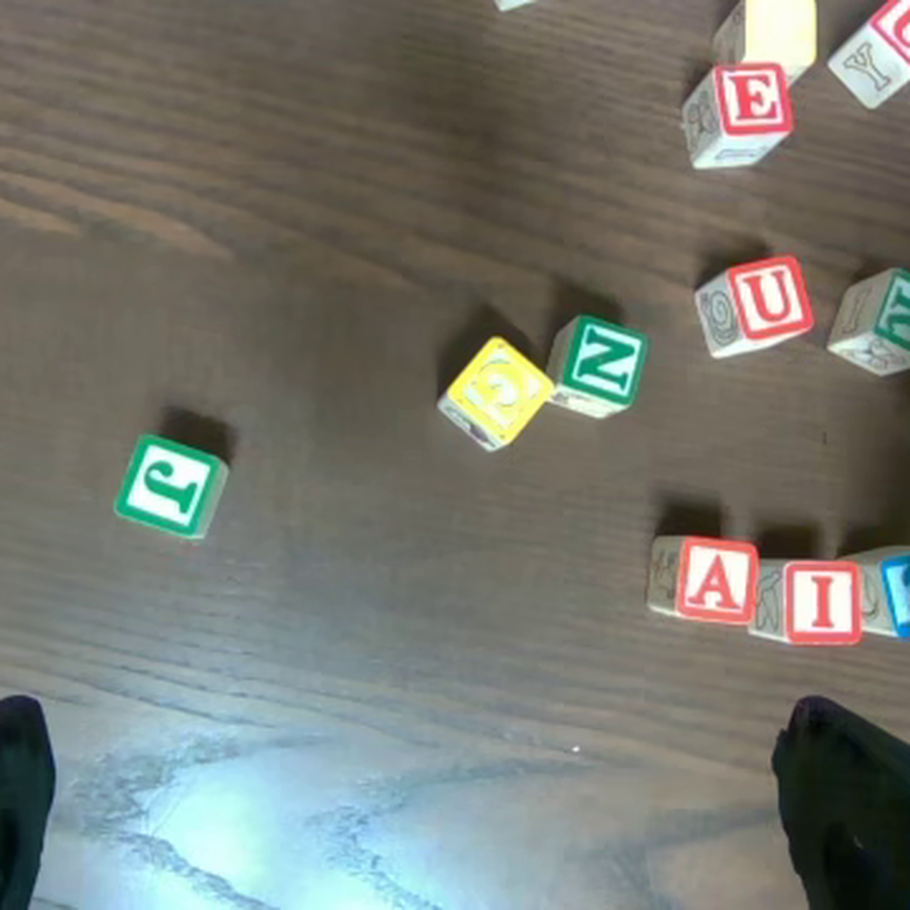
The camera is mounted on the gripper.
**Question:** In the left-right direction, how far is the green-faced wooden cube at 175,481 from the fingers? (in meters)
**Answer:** left by 0.081 m

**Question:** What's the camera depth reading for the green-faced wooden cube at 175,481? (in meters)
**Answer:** 0.291 m

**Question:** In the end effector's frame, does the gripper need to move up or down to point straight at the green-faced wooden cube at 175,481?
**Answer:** down

